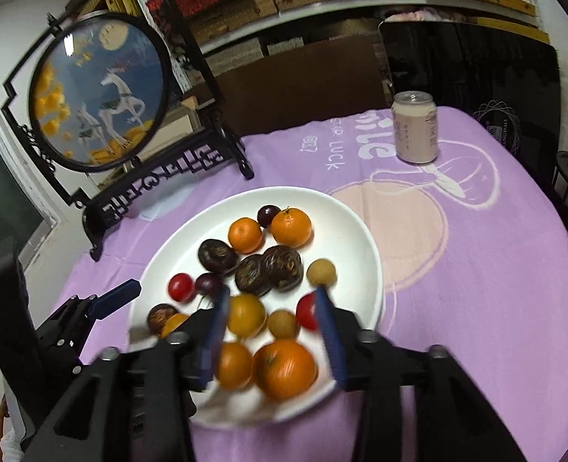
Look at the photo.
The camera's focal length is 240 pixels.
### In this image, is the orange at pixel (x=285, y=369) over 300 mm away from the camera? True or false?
false

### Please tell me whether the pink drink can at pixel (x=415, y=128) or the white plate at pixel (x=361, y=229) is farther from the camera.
Farther: the pink drink can

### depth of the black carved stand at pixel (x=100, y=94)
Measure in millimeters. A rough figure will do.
Approximately 280 mm.

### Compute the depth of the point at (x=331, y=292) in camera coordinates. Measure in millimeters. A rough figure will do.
Around 206 mm.

